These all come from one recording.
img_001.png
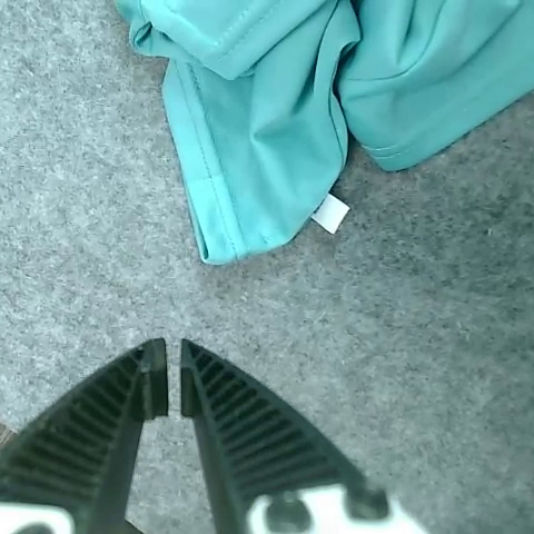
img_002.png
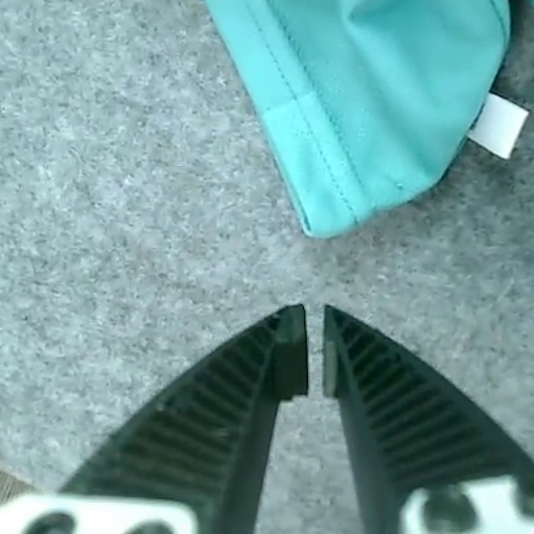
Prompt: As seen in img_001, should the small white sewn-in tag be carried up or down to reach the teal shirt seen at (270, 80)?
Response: up

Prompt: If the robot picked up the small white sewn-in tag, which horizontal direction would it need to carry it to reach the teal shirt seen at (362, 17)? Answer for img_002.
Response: left

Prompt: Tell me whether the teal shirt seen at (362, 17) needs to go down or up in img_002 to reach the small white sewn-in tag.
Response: down

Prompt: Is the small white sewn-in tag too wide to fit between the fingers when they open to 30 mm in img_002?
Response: no

